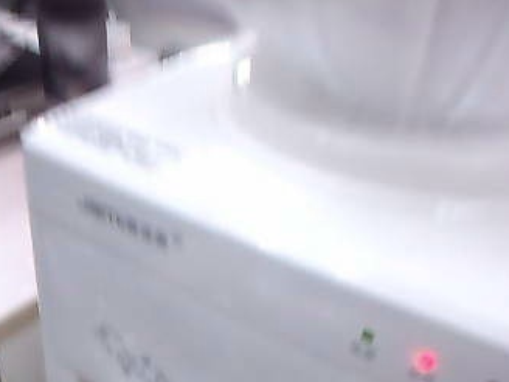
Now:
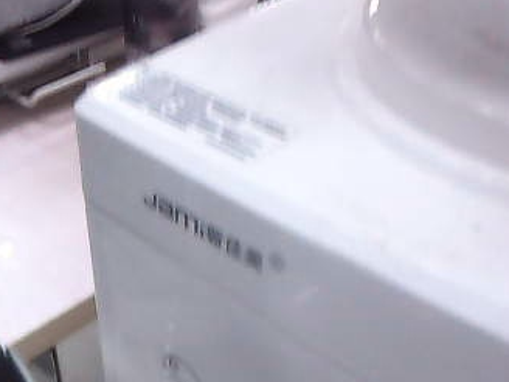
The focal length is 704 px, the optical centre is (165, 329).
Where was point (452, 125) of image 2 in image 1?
[291, 143]
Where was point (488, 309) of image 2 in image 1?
[312, 255]
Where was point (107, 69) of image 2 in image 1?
[29, 114]
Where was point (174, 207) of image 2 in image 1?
[100, 207]
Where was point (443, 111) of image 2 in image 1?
[285, 134]
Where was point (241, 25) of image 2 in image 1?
[144, 77]
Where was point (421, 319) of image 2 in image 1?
[273, 266]
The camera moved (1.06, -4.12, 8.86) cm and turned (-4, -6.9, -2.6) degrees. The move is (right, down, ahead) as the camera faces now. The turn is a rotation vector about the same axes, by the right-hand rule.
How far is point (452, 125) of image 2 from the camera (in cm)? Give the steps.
Same point in image 1: (291, 143)
Lens distortion: small
Corrected for the turn = (291, 143) rotated by (4, 6.9, 2.6) degrees = (395, 91)
Shift in x = 395 - 452 = -57 px
Pixels from centre = 395 - 165 = 230 px
Depth = (focal length * move right - pixels from centre * move ahead) / shift = (704 * 1.06 - 230 * 8.86) / (-57) = (746.24 - 2037.8) / (-57) = -1291.56 / (-57) = 22.7 cm
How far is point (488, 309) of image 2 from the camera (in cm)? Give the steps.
Same point in image 1: (312, 255)
Lens distortion: small
Corrected for the turn = (312, 255) rotated by (4, 6.9, 2.6) degrees = (410, 210)
Shift in y = 210 - 309 = -99 px
Pixels from centre = 210 - 329 = -119 px
Depth = (focal length * move down - pixels from centre * move ahead) / shift = (704 * (-4.12) - (-119) * 8.86) / (-99) = (-2900.48 - (-1054.34)) / (-99) = -1846.14 / (-99) = 18.6 cm
